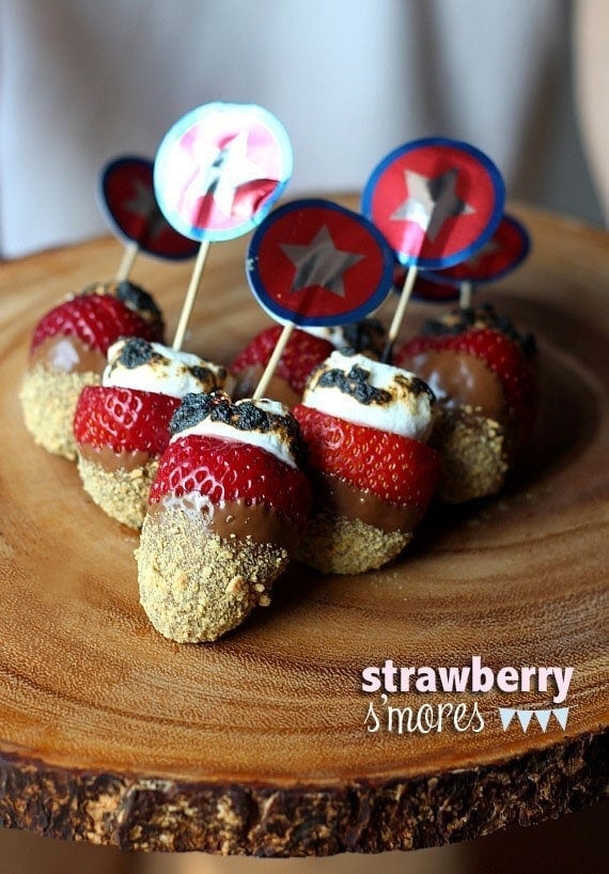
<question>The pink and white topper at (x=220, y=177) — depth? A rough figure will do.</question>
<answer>~44 centimetres</answer>
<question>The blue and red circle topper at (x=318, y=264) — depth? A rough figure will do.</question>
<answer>~43 centimetres</answer>
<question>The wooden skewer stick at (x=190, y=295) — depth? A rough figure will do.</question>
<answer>~45 centimetres</answer>
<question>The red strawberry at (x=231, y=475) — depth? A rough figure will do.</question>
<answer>~39 centimetres</answer>
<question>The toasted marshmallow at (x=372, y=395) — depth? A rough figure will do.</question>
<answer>~41 centimetres</answer>
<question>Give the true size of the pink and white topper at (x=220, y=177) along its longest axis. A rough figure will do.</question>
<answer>~6 centimetres</answer>
